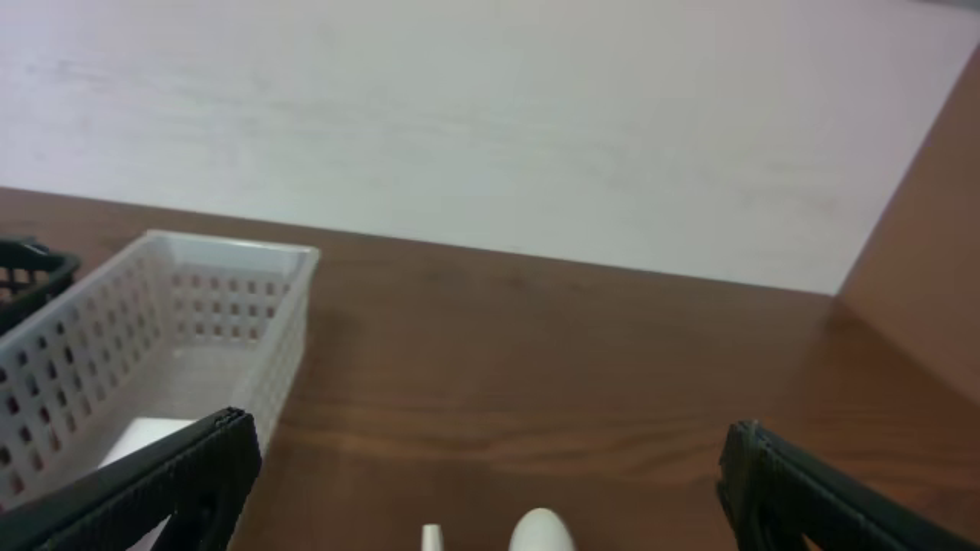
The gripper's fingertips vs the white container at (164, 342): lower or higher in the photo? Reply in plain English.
The gripper's fingertips are lower in the photo.

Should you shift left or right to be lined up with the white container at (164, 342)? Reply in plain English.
Left, judging by the image.

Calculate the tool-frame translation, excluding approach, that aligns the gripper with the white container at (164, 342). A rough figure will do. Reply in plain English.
Move the gripper 25 cm left and 13 cm down.

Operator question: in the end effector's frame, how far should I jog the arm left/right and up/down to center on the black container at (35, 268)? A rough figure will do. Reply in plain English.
To line the gripper up with the black container at (35, 268) in its own frame, it should move 29 cm left and 6 cm down.

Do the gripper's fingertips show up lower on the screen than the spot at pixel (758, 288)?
Yes.

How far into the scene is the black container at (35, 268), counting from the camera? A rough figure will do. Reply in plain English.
31 cm.

